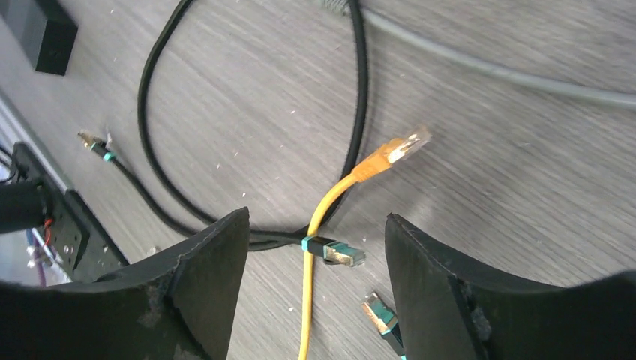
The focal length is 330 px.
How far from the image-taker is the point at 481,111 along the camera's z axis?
0.167m

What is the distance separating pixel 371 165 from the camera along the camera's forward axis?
0.175 m

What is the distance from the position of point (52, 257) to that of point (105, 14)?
334mm

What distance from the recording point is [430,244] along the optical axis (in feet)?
0.331

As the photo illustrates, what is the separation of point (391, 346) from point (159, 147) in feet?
0.852

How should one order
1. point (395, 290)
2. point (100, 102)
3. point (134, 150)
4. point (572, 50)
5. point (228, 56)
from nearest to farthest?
1. point (395, 290)
2. point (572, 50)
3. point (228, 56)
4. point (134, 150)
5. point (100, 102)

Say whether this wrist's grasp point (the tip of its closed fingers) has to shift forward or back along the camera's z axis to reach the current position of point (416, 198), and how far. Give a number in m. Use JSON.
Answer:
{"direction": "forward", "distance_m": 0.040}

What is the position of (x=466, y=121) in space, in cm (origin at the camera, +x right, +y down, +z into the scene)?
(7.8, -3.1, 17.1)

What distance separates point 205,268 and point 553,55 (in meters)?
0.175

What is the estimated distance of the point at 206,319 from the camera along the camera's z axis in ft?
0.315

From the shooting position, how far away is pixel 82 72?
14.10 inches

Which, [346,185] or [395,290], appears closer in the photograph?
[395,290]

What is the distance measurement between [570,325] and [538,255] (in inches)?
5.62

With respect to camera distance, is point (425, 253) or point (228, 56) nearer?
point (425, 253)

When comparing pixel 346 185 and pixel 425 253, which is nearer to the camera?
pixel 425 253

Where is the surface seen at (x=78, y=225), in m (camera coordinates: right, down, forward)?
(-0.291, 0.053, 0.386)

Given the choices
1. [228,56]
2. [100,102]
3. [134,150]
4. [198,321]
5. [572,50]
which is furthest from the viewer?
[100,102]

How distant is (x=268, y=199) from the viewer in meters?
0.245

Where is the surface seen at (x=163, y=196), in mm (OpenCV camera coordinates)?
(-150, 15, 310)

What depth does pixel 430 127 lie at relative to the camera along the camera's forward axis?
0.594ft

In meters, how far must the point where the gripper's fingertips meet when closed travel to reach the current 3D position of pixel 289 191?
0.087

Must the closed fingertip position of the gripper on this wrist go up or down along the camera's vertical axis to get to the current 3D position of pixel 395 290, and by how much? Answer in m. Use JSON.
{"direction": "down", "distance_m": 0.025}

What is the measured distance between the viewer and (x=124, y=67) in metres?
0.318

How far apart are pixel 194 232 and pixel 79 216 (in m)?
0.206

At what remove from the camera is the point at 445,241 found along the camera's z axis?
0.184 meters

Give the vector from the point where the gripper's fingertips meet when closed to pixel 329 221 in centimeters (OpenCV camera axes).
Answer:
(1.0, 1.1, 7.1)

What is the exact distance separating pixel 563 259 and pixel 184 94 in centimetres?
28.8
